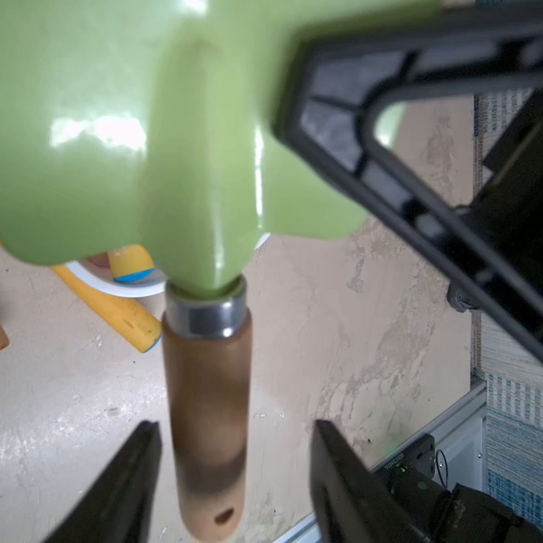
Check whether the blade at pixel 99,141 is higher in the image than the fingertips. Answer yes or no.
yes
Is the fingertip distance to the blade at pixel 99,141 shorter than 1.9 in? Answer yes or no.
no
